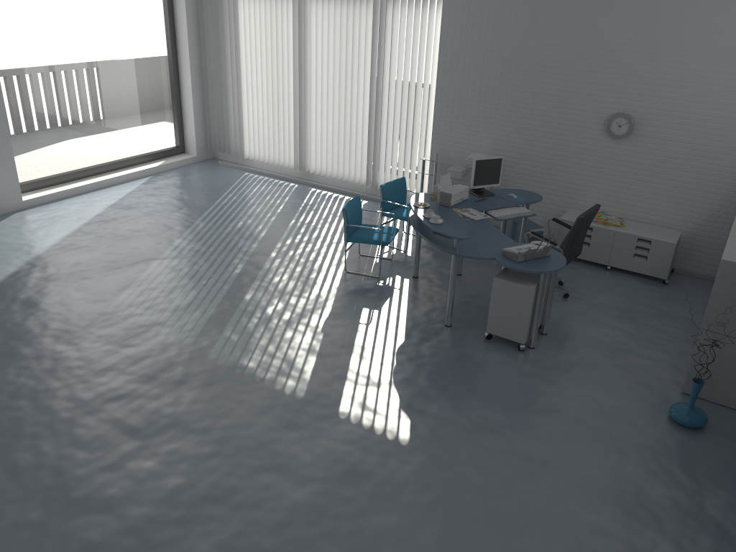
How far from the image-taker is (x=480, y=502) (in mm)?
3871

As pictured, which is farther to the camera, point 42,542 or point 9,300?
point 9,300

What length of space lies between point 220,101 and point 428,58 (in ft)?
12.2

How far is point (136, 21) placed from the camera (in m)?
9.25

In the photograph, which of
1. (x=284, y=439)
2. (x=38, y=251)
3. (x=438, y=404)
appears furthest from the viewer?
(x=38, y=251)

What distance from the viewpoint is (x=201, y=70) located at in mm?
10087

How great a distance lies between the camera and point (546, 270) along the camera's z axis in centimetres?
518

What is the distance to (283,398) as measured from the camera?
474 centimetres

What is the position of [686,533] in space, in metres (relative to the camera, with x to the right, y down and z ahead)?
(1.85, 1.50, 3.71)

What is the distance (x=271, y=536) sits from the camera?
357 cm

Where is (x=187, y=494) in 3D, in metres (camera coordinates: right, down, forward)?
(-1.09, 1.31, 3.83)

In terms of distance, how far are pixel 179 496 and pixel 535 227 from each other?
479 centimetres

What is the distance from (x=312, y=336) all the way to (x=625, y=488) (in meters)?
2.75

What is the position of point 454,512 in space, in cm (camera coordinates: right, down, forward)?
(51, 140, 379)

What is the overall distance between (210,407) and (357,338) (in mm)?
1475

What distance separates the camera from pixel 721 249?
6.85 m

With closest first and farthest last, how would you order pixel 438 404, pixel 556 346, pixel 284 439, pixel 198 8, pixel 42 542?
pixel 42 542
pixel 284 439
pixel 438 404
pixel 556 346
pixel 198 8

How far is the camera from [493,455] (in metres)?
4.26

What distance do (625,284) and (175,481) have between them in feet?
16.5

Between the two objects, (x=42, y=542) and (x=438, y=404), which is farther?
(x=438, y=404)

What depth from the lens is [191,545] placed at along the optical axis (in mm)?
3491

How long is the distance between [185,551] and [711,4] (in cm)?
655
